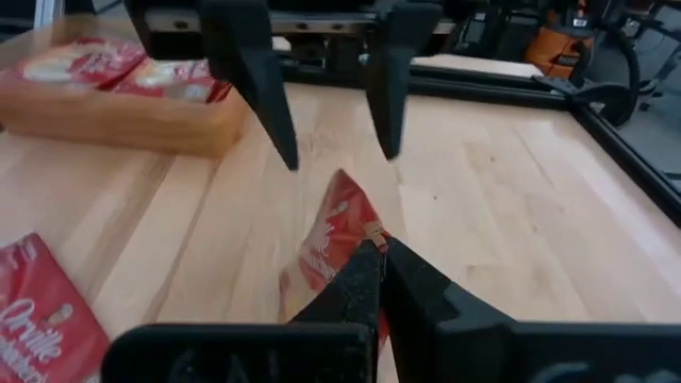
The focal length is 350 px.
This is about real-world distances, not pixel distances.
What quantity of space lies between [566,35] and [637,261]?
2722 millimetres

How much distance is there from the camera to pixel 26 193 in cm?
29.7

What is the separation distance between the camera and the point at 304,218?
312mm

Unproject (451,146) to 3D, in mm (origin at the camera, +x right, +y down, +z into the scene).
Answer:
(134, -59, 426)

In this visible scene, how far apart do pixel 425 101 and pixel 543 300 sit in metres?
0.320

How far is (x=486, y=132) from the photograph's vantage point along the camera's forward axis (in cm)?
46.1

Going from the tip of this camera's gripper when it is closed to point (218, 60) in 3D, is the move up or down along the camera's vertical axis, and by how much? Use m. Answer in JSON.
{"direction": "up", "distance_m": 0.085}

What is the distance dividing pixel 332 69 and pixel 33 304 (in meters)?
0.420

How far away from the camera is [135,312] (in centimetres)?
23.3

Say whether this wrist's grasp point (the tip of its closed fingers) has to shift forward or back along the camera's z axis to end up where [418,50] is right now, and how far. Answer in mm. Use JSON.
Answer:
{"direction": "forward", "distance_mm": 73}

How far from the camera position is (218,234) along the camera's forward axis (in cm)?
28.9

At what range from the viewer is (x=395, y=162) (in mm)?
389

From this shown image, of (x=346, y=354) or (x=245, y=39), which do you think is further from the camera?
(x=245, y=39)

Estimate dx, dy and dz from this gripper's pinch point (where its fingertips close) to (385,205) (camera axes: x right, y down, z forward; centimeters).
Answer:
(3.1, -0.7, 22.8)

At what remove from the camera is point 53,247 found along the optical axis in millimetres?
262

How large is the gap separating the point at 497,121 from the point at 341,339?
512 mm

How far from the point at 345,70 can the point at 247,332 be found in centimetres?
50.5

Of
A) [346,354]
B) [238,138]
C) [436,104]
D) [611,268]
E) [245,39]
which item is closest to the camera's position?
[346,354]

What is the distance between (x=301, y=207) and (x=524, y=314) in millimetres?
204

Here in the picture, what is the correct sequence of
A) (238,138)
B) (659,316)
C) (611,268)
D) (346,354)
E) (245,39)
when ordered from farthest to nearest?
(238,138), (611,268), (659,316), (245,39), (346,354)

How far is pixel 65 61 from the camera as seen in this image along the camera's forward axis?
35.4 centimetres

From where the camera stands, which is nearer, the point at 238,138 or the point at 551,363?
the point at 551,363

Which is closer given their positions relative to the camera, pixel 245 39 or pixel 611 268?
pixel 245 39

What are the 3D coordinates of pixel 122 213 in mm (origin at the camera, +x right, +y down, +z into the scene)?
(-189, 17, 294)

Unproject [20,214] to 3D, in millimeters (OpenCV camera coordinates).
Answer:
(-265, 17, 281)

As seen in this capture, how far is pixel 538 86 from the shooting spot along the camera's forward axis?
1.812ft

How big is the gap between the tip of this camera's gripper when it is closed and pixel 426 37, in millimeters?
127
